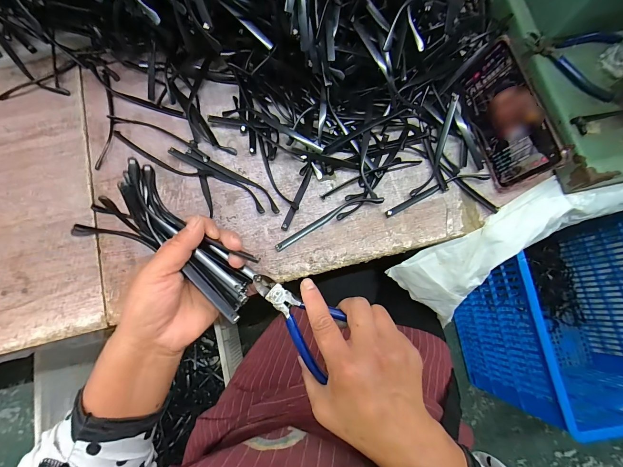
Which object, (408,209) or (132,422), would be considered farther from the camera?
(408,209)

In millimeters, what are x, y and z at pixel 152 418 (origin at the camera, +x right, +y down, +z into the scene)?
(-134, 156, 251)

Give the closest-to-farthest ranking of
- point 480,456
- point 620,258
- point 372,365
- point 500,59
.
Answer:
point 372,365, point 480,456, point 500,59, point 620,258

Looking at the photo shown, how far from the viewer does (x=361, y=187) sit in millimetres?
372

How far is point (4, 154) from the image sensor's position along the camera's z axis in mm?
369

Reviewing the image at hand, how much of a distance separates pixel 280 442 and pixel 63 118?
0.452 metres

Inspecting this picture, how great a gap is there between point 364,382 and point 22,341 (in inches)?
14.39

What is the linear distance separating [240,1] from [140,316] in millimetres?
296

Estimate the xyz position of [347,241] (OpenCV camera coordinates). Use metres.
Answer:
(0.043, 0.010, 0.357)

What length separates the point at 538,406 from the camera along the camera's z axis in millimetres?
717

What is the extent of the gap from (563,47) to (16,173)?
0.699m

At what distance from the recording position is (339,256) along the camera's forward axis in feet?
1.158

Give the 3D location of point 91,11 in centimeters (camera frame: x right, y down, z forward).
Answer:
(-26.4, -26.7, 35.8)

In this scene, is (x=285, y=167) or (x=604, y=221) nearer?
(x=285, y=167)

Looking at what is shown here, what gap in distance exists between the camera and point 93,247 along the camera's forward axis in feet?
1.131

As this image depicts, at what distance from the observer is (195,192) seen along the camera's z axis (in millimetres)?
364

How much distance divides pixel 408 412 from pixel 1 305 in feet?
1.412

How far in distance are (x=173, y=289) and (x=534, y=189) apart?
42.7 centimetres

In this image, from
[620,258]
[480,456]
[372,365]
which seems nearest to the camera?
[372,365]

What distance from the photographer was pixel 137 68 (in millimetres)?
401

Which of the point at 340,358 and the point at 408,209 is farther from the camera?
the point at 408,209

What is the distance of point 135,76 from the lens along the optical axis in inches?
15.71

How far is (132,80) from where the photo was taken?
398 millimetres
